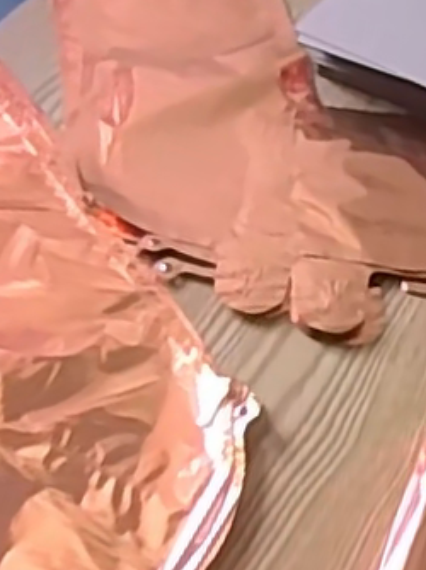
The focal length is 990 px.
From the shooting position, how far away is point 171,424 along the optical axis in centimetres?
49.5

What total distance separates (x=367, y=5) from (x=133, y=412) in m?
0.32

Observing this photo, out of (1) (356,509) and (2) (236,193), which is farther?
(2) (236,193)

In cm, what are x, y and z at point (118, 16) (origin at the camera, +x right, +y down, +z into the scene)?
(-6.8, -19.0, 69.1)

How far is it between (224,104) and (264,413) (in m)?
0.22

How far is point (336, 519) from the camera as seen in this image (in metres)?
0.48

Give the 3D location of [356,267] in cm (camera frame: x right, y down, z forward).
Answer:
(8.0, -1.0, 54.9)

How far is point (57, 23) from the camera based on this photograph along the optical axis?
0.68 meters

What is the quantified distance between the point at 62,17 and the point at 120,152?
140 mm

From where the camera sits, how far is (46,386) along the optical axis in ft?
1.69

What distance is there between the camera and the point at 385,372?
0.52 metres

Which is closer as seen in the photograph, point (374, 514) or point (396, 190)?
point (374, 514)

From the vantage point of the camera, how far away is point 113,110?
632 millimetres

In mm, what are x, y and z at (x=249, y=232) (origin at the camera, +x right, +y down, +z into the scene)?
(21, -30, 567)

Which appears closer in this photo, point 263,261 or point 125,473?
point 125,473

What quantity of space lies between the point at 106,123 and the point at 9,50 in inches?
3.95

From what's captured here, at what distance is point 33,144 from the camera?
60.9 centimetres

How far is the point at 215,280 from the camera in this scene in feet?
1.81

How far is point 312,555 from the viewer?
468 mm

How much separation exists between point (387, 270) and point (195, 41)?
9.02 inches

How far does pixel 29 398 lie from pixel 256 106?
9.46 inches
